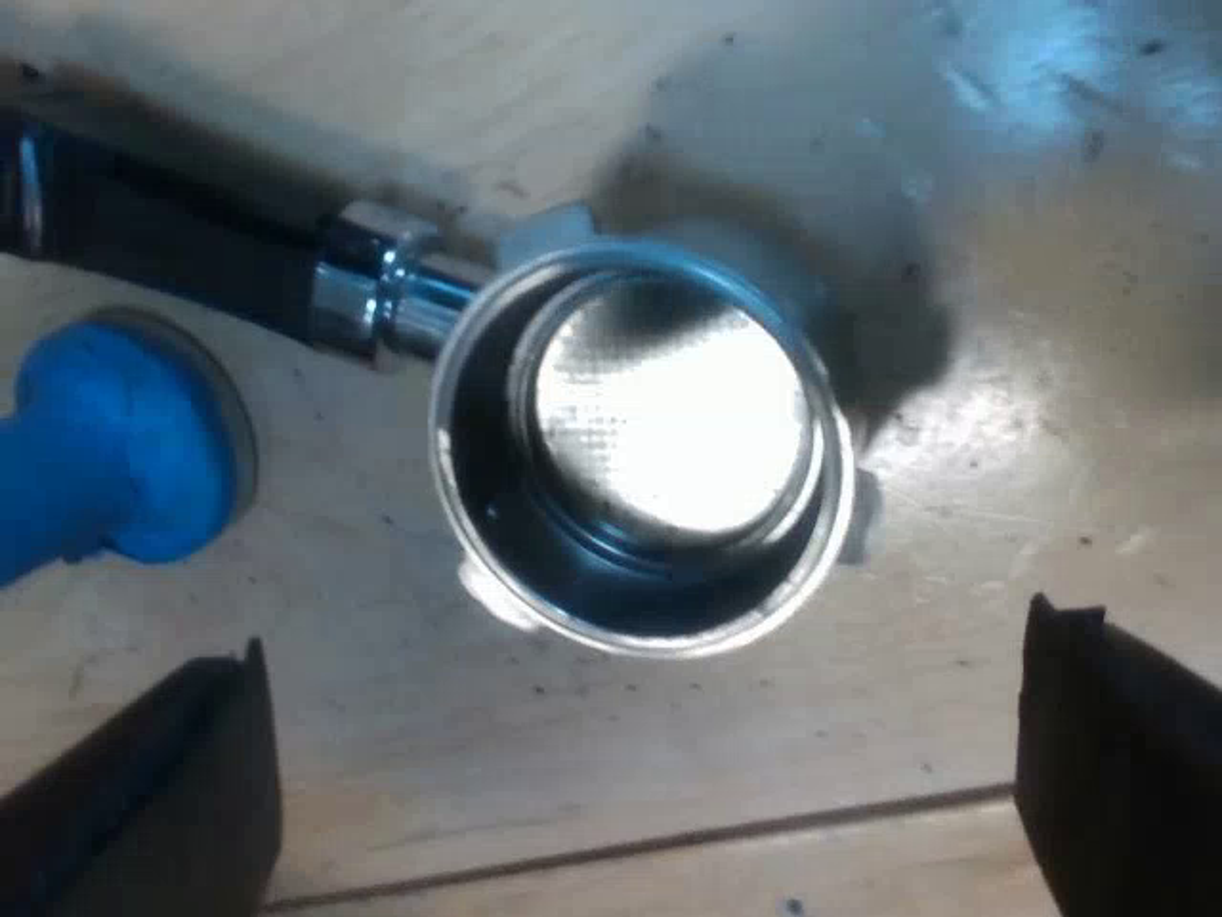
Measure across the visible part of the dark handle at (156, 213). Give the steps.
Real size ≈ 2.0 cm
Opposite edges: (136, 283), (169, 173)
Size in pixels = √((169 − 136)² + (283 − 173)²) = 115 px
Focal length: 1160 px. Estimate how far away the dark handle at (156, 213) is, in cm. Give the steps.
Distance = focal length × real size ÷ size in pixels = 1160 × 2.0 ÷ 115 = 20.2 cm
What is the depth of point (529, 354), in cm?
17.1
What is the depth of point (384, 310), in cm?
18.3
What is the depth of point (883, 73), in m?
0.165
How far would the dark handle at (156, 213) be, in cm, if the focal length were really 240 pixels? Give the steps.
Distance = focal length × real size ÷ size in pixels = 240 × 2.0 ÷ 115 = 4.2 cm
